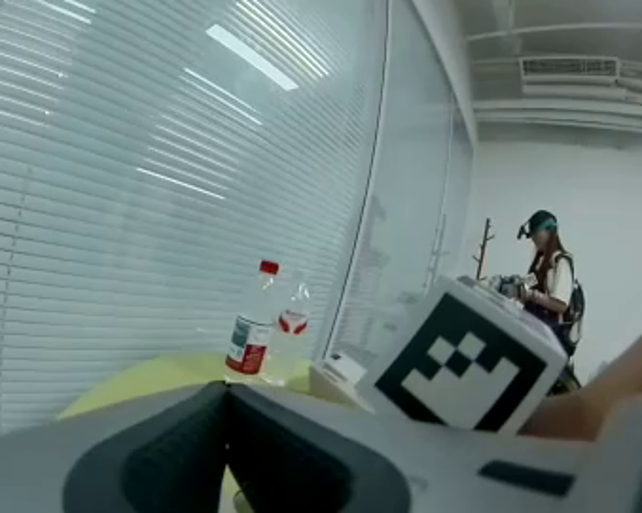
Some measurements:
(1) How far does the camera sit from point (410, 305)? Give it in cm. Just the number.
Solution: 173.4
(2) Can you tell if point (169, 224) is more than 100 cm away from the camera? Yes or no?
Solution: no
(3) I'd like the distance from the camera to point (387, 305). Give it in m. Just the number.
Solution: 1.410
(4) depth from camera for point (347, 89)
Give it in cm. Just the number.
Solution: 86.3
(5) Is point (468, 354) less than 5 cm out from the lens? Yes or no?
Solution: no
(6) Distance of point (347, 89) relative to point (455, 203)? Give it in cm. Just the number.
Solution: 172.4
